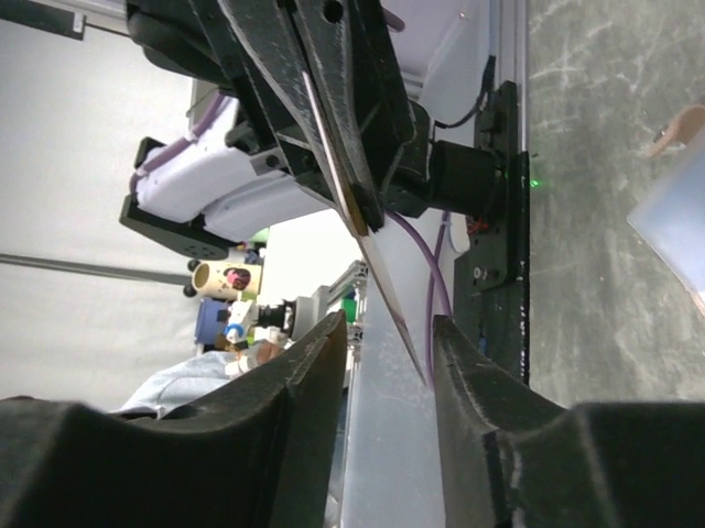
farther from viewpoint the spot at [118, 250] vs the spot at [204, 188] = spot at [118, 250]
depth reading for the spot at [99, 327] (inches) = 105.3
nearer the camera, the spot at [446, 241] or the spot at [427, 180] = spot at [427, 180]
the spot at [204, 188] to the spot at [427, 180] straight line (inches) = 7.9
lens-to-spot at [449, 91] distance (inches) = 24.1
